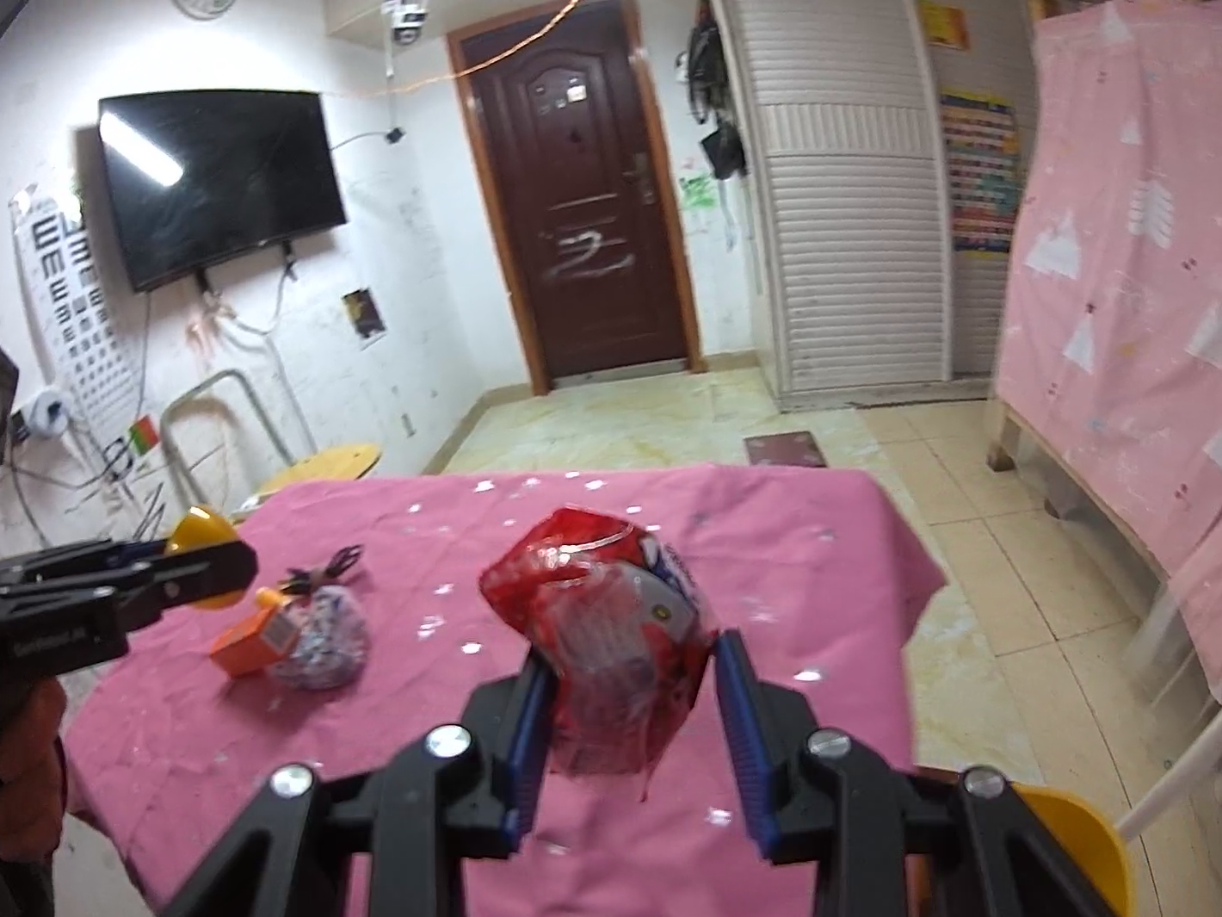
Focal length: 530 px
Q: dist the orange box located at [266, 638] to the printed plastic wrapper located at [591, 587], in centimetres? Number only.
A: 23.1
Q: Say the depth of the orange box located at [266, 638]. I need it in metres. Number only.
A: 0.228
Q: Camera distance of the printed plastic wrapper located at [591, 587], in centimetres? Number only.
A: 10.6
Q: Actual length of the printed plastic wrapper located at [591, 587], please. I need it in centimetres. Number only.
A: 6.1
